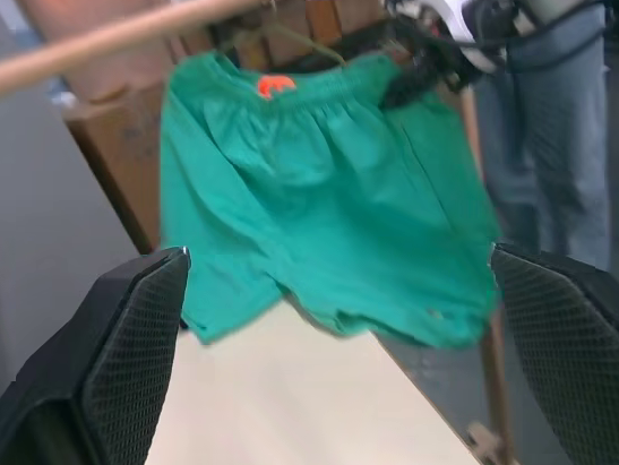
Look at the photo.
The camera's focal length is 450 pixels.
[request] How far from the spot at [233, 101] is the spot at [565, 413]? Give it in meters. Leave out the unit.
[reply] 0.450
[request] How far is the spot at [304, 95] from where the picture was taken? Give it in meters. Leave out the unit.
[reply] 0.453
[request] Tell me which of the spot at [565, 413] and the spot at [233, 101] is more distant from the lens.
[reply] spot at [233, 101]
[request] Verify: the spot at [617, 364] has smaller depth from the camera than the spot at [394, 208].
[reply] Yep.
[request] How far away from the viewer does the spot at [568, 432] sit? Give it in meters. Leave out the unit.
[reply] 0.078
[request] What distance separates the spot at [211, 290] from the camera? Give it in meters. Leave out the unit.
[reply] 0.495
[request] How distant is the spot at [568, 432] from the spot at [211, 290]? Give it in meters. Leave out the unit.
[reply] 0.445
